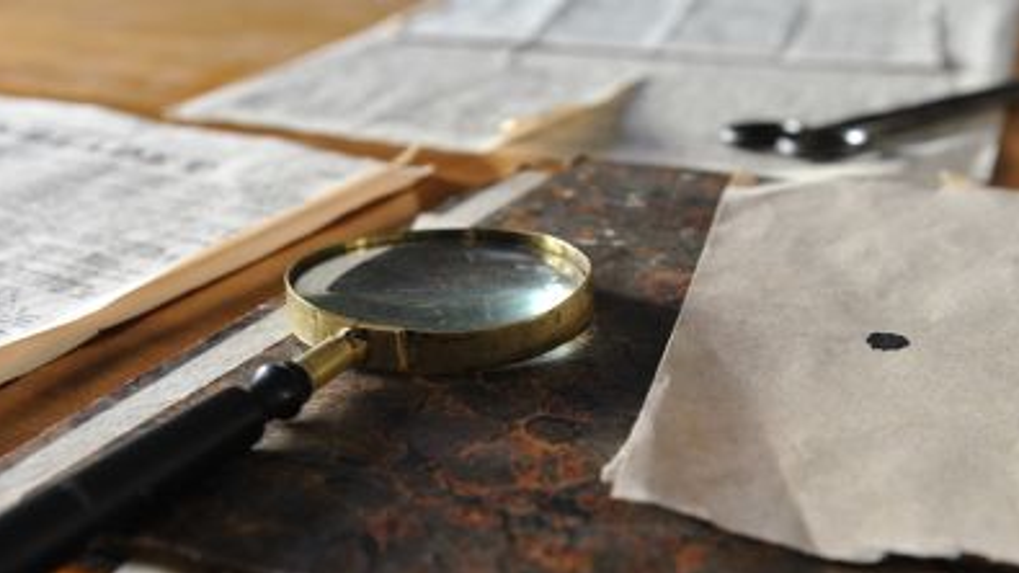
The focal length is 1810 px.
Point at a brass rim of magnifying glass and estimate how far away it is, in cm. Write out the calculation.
Position in the image: (450, 341)
Edge pixels: (290, 318), (592, 303)
Span in the image = √((592 − 290)² + (318 − 303)²) = 302 px
True span ≈ 6.9 cm
Distance = focal length × true span ÷ span in the image = 1810 × 6.9 ÷ 302 = 41.4 cm
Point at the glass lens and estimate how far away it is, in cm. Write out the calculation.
Position in the image: (439, 282)
Edge pixels: (295, 285), (584, 280)
Span in the image = √((584 − 295)² + (285 − 280)²) = 289 px
True span ≈ 7.1 cm
Distance = focal length × true span ÷ span in the image = 1810 × 7.1 ÷ 289 = 44.5 cm
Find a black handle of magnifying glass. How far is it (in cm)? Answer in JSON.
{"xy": [104, 494], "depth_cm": 35.3}
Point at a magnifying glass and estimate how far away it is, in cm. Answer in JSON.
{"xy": [341, 334], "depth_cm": 41.5}
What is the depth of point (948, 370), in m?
0.412
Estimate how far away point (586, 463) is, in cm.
38.7
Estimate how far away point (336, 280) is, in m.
0.446
